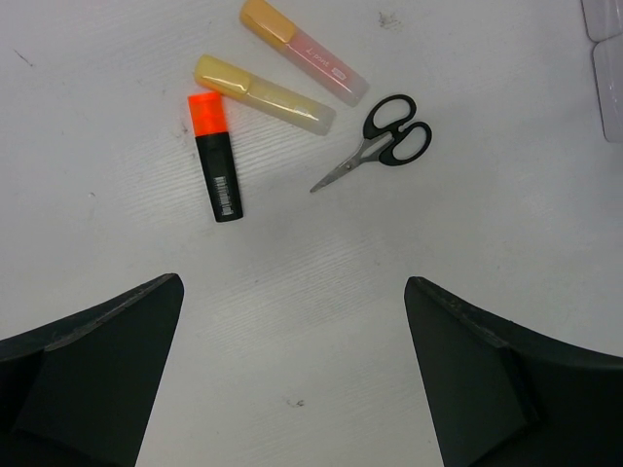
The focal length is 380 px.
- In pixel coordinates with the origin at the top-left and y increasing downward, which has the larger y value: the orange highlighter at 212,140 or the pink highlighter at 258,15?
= the orange highlighter
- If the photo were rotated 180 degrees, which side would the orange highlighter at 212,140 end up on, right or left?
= right
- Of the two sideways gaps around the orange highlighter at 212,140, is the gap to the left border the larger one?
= no
